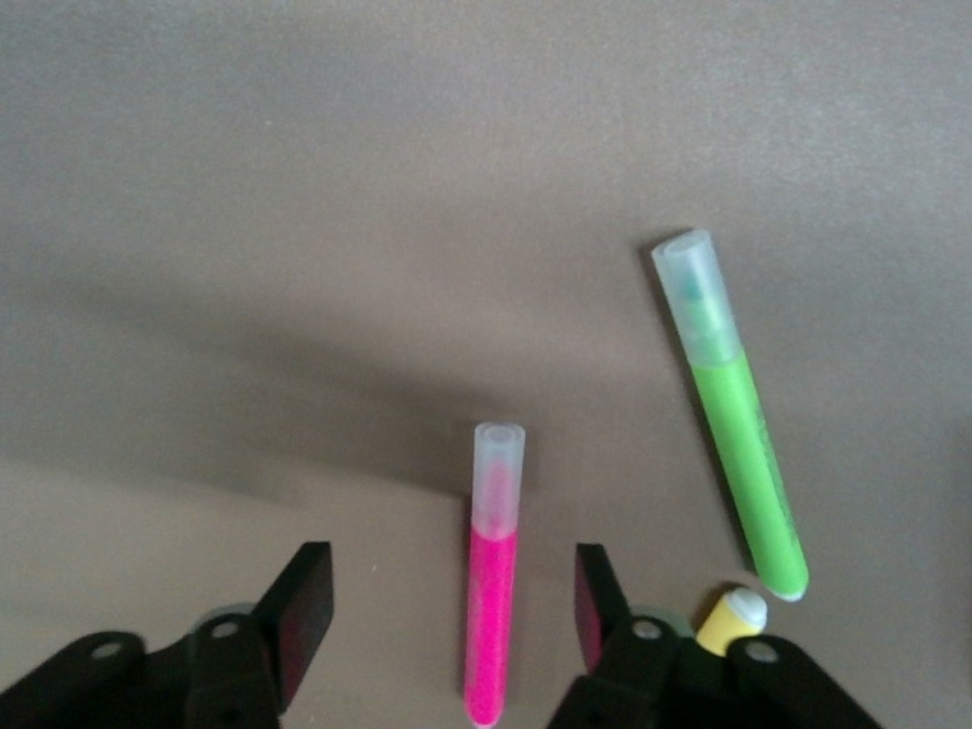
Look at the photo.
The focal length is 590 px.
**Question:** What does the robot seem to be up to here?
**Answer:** Picking up a marker

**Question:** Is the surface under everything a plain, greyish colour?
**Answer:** Yes, it's plain and greyish.

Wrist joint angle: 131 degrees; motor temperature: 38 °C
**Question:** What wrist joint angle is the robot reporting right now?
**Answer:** 131 degrees

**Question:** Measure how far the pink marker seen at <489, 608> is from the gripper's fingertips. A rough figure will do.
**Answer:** 5 cm

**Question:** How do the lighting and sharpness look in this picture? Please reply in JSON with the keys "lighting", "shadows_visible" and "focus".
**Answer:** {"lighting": "dim and uneven", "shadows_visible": true, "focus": "slightly soft"}

